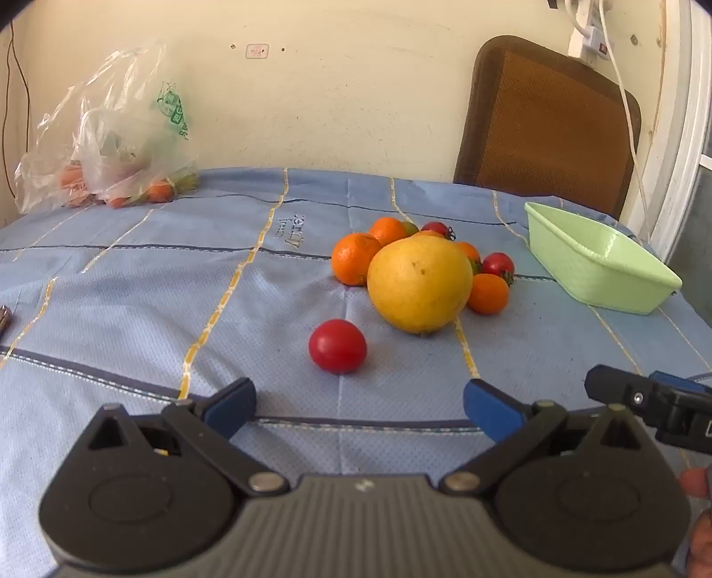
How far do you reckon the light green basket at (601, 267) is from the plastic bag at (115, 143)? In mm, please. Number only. 555
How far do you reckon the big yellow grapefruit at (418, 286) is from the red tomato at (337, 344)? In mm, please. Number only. 52
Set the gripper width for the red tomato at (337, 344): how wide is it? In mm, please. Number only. 29
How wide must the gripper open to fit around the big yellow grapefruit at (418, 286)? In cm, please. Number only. 6.0
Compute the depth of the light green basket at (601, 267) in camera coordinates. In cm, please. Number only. 23.1
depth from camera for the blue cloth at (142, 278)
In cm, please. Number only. 21.2
